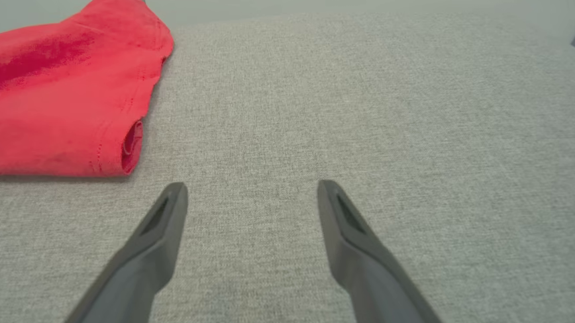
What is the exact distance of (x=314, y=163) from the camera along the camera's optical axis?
186 mm

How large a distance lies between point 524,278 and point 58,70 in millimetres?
321

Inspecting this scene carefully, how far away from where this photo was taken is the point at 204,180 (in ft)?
0.572

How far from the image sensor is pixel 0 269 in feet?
0.439

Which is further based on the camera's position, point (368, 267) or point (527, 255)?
point (527, 255)

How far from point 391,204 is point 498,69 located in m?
0.170

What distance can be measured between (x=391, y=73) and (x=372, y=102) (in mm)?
43

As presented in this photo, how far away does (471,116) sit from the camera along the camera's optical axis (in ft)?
0.729

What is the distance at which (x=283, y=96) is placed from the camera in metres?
0.231

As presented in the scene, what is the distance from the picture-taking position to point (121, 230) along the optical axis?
15.1cm

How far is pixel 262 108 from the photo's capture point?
0.220m

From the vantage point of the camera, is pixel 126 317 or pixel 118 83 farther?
pixel 118 83

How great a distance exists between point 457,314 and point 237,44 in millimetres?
256

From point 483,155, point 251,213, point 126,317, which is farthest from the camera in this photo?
point 483,155

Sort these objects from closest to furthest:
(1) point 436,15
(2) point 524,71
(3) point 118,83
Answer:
(3) point 118,83
(2) point 524,71
(1) point 436,15

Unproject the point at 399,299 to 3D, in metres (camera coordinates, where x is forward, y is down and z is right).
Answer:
(0.071, 0.029, 0.023)

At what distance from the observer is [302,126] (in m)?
0.208

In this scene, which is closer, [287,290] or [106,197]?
[287,290]

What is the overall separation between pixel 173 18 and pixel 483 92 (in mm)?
582

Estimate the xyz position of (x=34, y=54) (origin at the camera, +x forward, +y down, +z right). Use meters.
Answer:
(0.232, -0.086, -0.200)

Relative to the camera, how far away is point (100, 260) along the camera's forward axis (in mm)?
140

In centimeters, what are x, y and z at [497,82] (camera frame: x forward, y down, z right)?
(25.2, -5.6, 14.8)

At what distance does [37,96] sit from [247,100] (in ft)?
0.460
